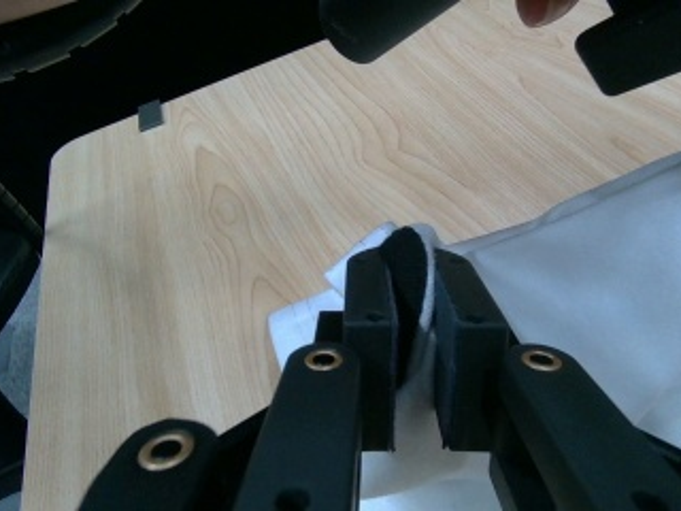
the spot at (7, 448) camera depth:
42 centimeters.
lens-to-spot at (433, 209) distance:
26 centimeters.
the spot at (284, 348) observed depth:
22 centimeters.
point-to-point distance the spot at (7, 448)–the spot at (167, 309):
29 centimeters.
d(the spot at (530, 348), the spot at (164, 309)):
23 centimeters.
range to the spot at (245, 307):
25 centimeters.
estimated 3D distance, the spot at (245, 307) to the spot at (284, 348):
4 centimeters.
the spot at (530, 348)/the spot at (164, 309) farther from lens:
The spot at (164, 309).
